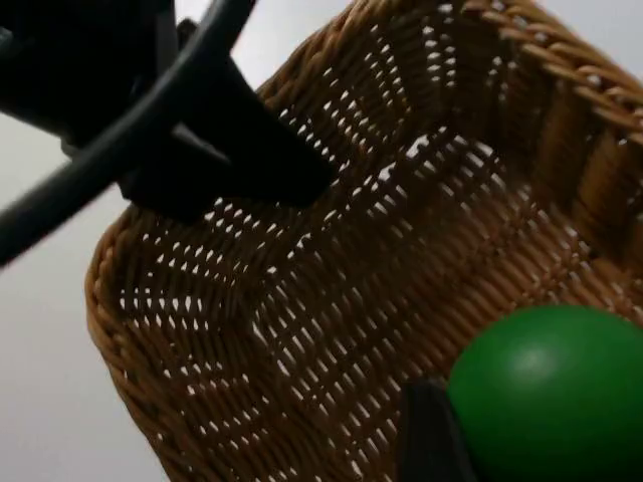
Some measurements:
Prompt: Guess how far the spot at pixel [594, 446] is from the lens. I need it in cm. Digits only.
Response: 9.5

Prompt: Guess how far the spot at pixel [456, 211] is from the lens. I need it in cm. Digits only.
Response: 33.0

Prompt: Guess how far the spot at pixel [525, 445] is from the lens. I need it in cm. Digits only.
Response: 9.8

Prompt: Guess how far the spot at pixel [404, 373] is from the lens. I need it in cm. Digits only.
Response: 30.8

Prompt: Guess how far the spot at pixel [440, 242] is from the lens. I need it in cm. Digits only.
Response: 32.6

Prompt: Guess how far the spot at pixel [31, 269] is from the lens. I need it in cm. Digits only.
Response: 45.7

